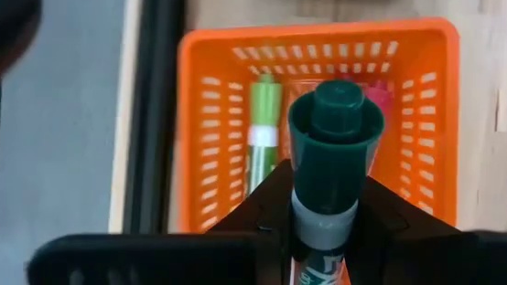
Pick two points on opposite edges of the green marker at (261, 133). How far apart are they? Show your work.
Real size ≈ 1.6 cm
Edge pixels: (249, 133), (277, 135)
Size in the image = sqrt((277 - 249)^2 + (135 - 133)^2) = 28 px
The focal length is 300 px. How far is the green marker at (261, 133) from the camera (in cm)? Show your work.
Distance = focal length * real size / size in the image = 300 * 1.6 / 28 = 17.1 cm
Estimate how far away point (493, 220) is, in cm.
15.7
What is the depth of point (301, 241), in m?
0.078
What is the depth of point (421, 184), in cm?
13.2
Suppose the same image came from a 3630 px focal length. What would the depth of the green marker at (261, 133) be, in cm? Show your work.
Distance = focal length * real size / size in the image = 3630 * 1.6 / 28 = 207.4 cm
